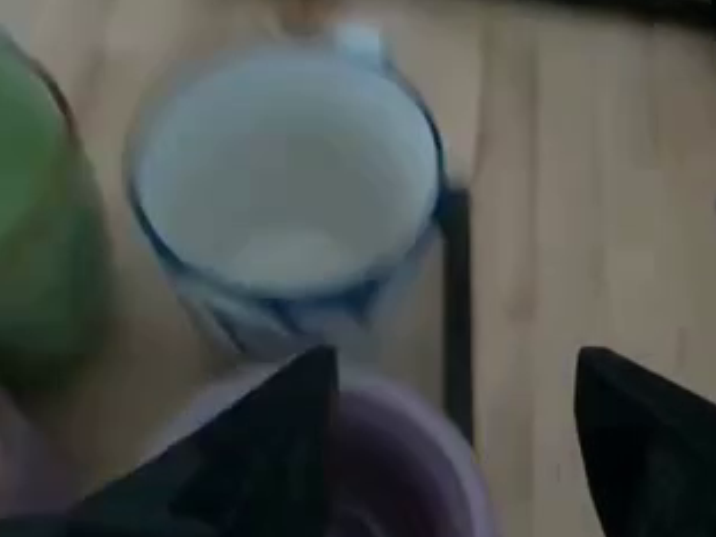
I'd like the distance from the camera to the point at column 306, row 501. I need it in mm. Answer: 84
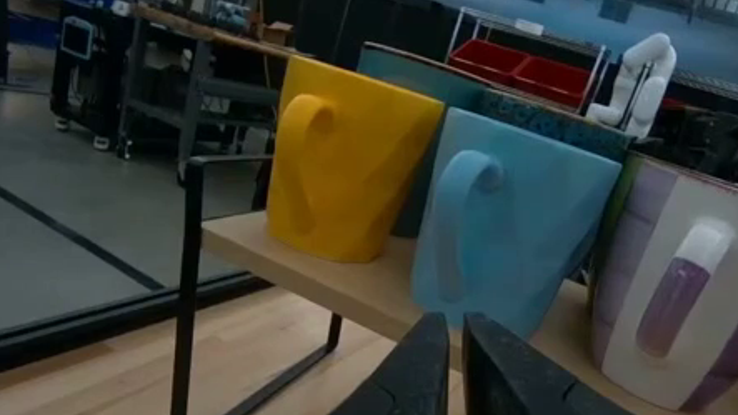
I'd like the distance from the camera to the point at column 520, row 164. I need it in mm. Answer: 240
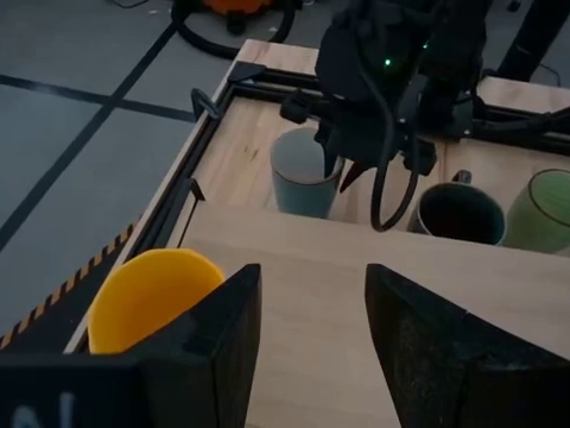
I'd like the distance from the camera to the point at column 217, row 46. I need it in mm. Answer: 2329
